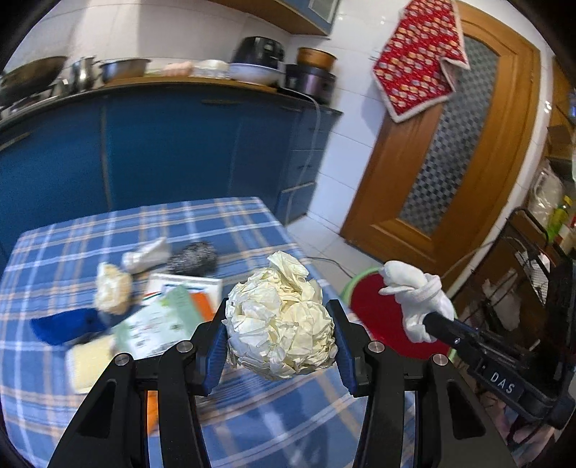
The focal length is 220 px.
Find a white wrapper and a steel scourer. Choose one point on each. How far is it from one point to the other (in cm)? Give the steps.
White wrapper: at (144, 254), depth ≈ 24.4 cm
Steel scourer: at (194, 257), depth ≈ 25.7 cm
Difference across the image ≈ 6.9 cm
Depth difference = 25.7 - 24.4 = 1.3 cm
Distance = √(difference across the image² + depth difference²) = √(6.9² + 1.3²) = 7.0 cm
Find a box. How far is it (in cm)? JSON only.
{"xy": [201, 286], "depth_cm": 24.4}
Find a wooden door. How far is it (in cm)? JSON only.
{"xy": [450, 162], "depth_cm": 88.7}
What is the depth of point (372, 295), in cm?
44.4
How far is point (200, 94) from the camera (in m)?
0.507
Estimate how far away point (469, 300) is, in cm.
51.0
